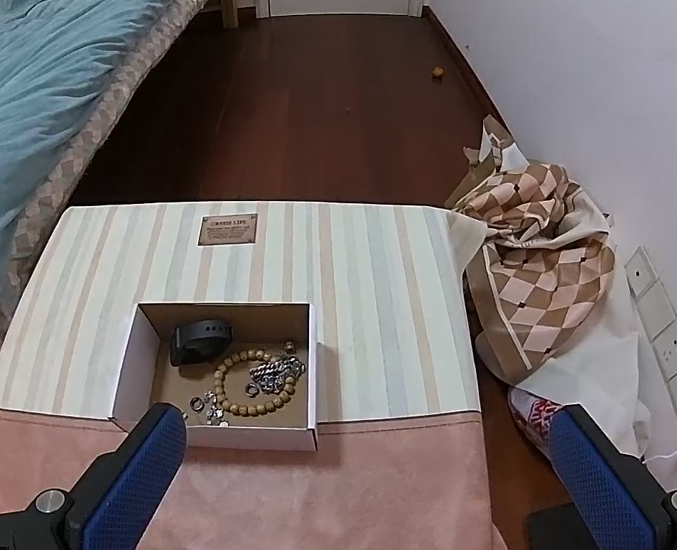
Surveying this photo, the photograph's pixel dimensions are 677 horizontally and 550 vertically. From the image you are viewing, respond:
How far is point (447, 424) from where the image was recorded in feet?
1.307

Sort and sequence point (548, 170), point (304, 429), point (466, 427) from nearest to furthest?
point (304, 429) < point (466, 427) < point (548, 170)

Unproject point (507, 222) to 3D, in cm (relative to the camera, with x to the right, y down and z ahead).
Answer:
(34.3, -10.8, 84.5)

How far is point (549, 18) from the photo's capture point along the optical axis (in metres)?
0.949

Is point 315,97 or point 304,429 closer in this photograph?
point 304,429

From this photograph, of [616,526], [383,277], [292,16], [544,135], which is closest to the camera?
[616,526]

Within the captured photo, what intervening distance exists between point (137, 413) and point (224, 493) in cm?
11.2

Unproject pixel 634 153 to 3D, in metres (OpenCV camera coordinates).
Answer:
(0.589, -0.250, 0.713)

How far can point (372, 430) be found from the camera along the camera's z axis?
1.300ft

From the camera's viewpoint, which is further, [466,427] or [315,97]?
[315,97]

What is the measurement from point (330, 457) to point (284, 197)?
96.0cm

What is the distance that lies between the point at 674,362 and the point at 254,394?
0.717 meters

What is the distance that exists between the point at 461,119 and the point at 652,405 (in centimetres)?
119.3

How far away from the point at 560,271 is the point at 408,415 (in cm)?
54.8

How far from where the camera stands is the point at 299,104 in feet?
5.086

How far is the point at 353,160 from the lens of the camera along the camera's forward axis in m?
1.345

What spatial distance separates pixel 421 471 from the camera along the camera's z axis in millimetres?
371

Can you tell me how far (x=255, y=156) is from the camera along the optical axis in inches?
53.48

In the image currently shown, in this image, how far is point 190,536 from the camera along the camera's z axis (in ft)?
1.081

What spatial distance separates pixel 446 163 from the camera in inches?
52.99

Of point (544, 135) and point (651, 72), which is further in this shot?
point (544, 135)

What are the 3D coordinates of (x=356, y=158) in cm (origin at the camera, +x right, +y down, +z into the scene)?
(5.3, -36.5, 135.0)

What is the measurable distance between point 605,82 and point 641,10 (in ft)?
0.670
